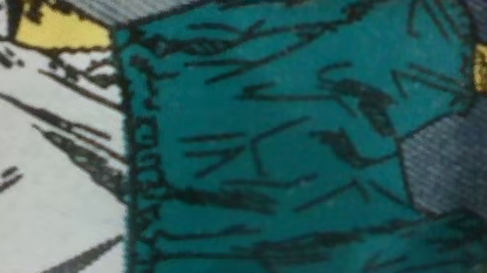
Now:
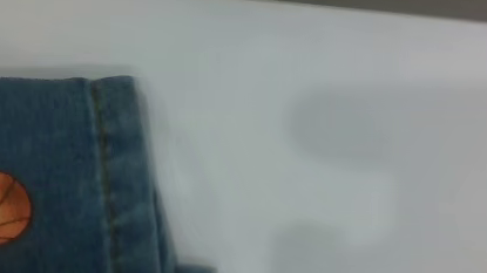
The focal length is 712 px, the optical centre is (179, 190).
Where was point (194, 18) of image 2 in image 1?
out of view
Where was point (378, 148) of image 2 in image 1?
out of view
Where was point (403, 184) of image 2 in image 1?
out of view
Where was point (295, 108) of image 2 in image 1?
out of view
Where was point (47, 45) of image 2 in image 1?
out of view
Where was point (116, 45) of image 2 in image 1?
out of view
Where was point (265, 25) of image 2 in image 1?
out of view
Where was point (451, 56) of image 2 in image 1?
out of view
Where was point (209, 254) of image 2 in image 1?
out of view
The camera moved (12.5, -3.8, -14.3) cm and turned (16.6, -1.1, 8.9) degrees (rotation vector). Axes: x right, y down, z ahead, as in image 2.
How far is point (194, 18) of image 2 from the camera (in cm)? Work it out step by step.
Match in image 1: out of view, so can't triangulate
Estimated depth: about 29.8 cm
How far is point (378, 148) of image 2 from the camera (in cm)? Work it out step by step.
Match in image 1: out of view, so can't triangulate
Estimated depth: about 28.9 cm
